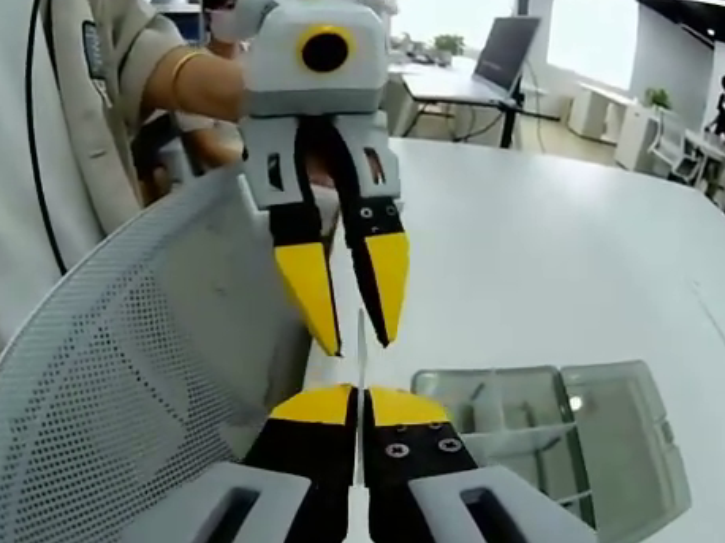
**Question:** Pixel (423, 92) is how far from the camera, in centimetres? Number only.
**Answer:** 71.6

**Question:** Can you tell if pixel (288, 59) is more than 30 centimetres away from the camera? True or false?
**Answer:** false

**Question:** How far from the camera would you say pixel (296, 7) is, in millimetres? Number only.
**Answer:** 116

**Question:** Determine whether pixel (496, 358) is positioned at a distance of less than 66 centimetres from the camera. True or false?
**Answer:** true

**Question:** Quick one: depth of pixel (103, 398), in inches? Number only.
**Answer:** 5.6

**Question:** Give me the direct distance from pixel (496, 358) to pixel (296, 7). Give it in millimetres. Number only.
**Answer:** 302

